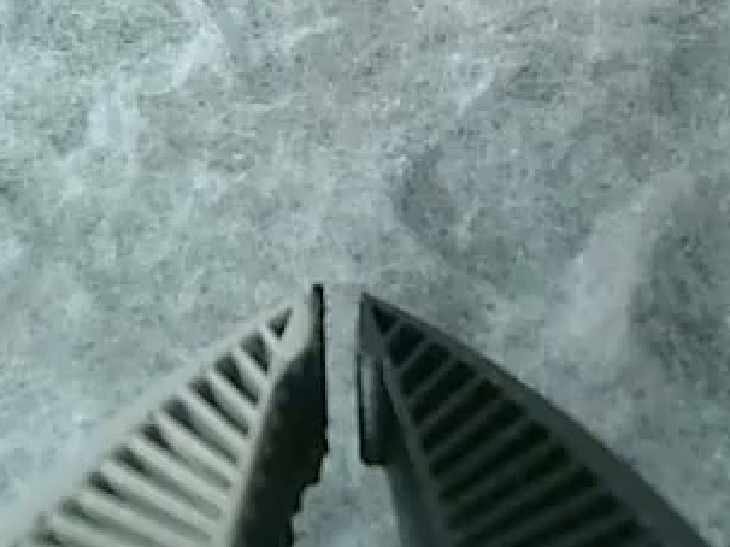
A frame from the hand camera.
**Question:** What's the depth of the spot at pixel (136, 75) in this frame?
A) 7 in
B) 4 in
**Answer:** A) 7 in

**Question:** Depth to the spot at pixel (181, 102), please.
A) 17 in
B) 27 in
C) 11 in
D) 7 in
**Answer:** D) 7 in

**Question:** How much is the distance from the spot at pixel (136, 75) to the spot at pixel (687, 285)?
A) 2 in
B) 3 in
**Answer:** B) 3 in

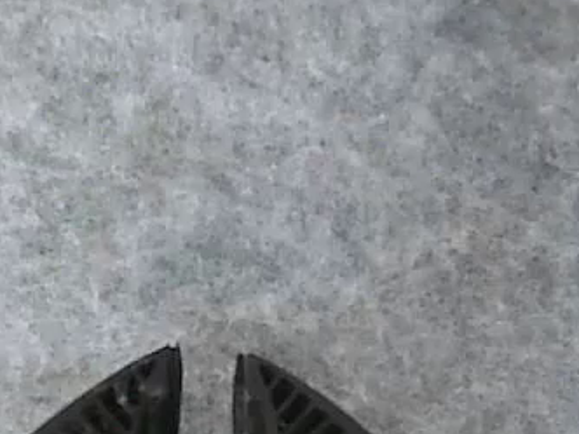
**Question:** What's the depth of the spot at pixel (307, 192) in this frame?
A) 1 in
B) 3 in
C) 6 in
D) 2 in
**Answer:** C) 6 in

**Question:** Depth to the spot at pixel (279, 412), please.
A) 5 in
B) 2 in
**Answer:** A) 5 in

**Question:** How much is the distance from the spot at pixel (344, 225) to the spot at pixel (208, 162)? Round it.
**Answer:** 1 in

